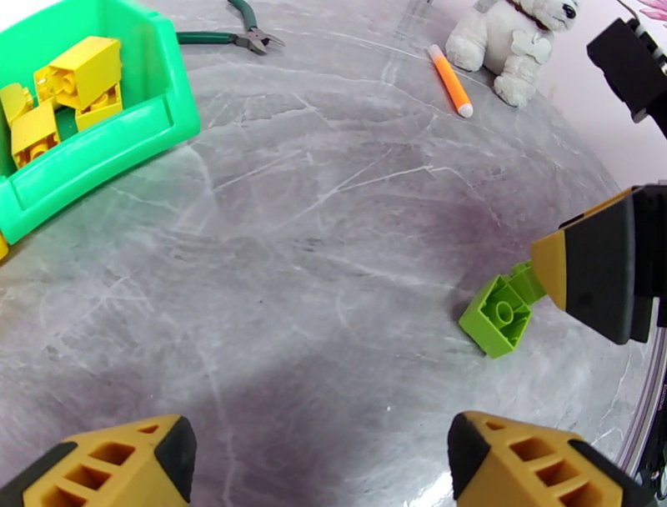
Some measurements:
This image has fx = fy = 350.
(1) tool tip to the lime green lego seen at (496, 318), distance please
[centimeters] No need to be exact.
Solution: 12
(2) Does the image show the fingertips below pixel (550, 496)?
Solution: no
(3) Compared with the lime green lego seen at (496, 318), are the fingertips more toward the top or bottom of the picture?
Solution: bottom
